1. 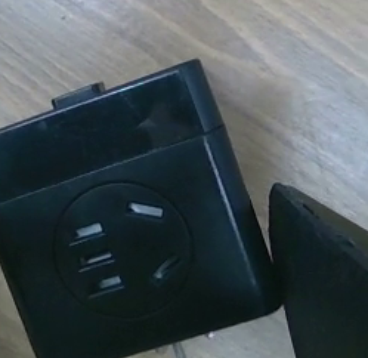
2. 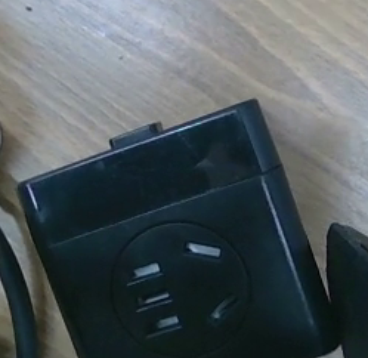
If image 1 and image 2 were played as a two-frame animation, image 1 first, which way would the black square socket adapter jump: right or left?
right
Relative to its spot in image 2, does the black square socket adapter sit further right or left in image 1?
left
